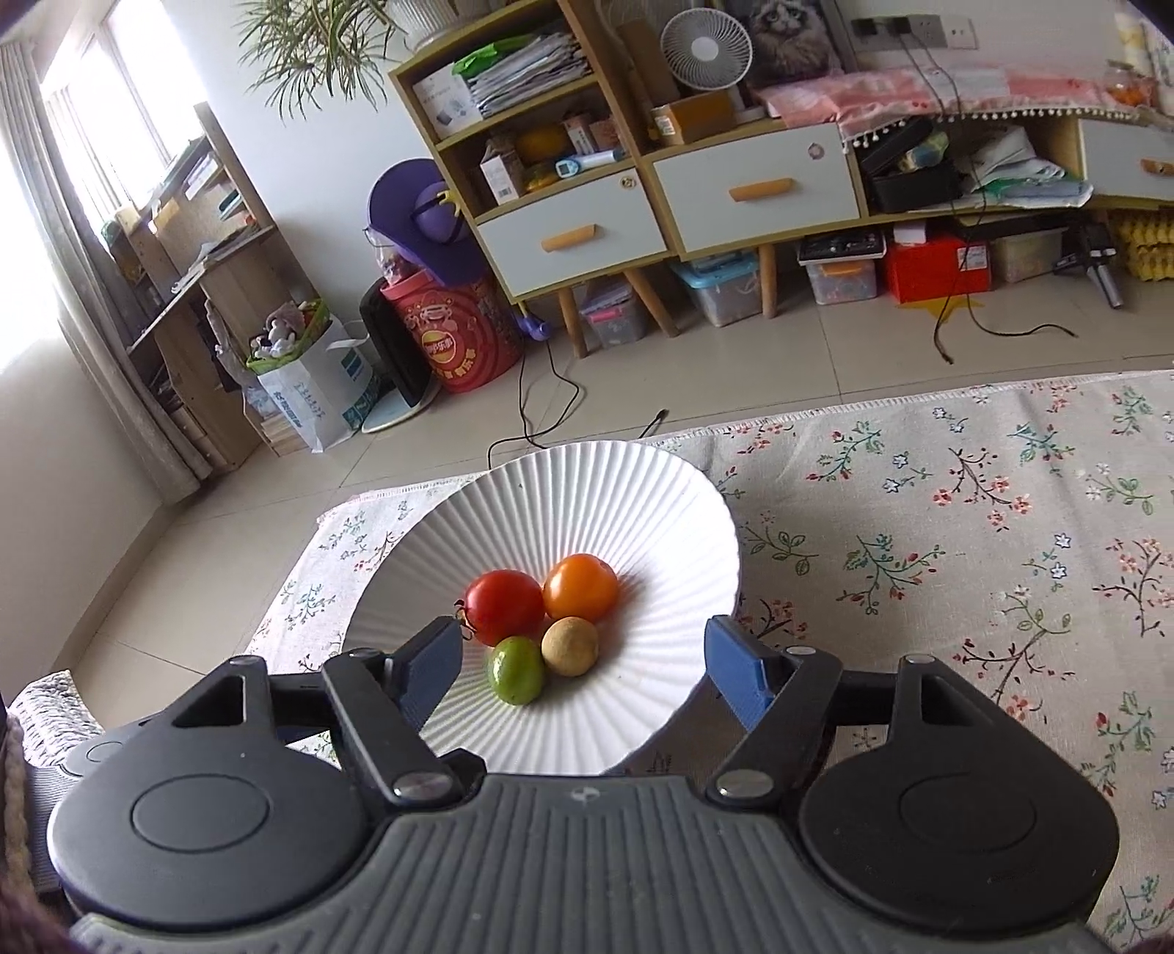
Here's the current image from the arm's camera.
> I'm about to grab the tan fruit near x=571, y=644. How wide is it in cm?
roughly 2.5cm
